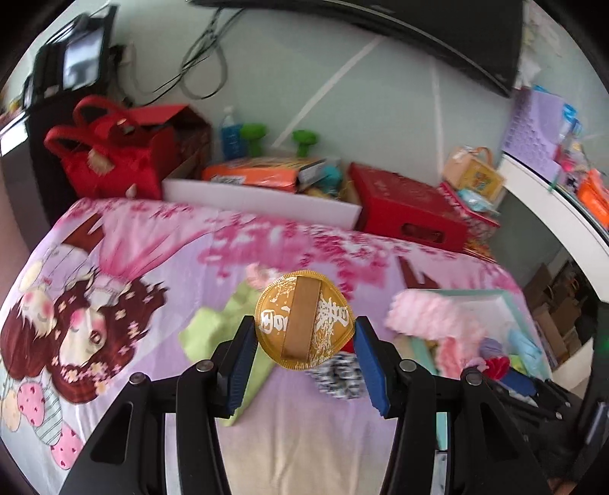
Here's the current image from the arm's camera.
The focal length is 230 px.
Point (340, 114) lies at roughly 59.0 cm from the camera.
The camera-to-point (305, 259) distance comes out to 36.2 cm.
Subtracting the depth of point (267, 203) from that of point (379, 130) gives 17.9 cm.
